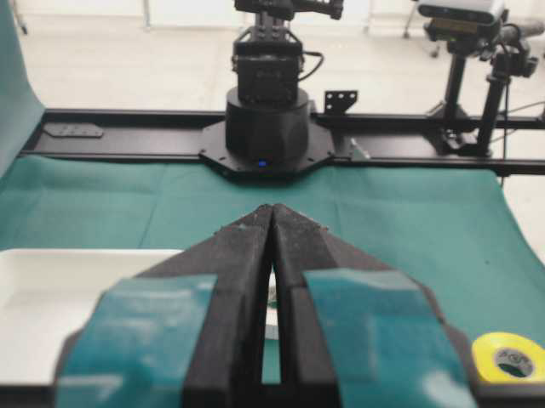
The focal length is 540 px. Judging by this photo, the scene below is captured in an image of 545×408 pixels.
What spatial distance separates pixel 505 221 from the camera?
71.0cm

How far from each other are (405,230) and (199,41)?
12.962ft

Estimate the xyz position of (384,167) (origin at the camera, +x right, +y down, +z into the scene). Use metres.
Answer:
(0.184, -0.051, 0.832)

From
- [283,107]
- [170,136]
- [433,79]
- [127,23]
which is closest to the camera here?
[283,107]

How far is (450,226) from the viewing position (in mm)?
694

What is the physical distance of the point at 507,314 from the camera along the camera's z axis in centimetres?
8.9

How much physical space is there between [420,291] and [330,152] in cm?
77.1

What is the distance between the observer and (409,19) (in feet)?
12.77

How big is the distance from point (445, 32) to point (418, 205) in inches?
9.79

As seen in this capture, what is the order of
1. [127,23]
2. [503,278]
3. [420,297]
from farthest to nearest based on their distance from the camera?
[127,23] > [503,278] > [420,297]

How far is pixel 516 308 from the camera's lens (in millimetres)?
90

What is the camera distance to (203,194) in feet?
2.46

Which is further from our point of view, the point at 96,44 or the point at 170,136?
the point at 96,44

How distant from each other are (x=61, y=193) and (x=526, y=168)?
68.7cm

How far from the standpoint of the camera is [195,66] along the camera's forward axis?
338.7cm

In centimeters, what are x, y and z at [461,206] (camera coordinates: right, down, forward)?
(27.0, 1.0, 73.9)

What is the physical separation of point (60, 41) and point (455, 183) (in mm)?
3607

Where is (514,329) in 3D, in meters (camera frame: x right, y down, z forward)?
(0.041, 0.021, 0.088)

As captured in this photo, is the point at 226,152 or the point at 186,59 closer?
the point at 226,152

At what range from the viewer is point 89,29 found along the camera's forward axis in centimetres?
407.4

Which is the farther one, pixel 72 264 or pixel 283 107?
pixel 283 107

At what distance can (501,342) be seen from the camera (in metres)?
0.09

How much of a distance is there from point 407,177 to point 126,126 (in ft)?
1.60
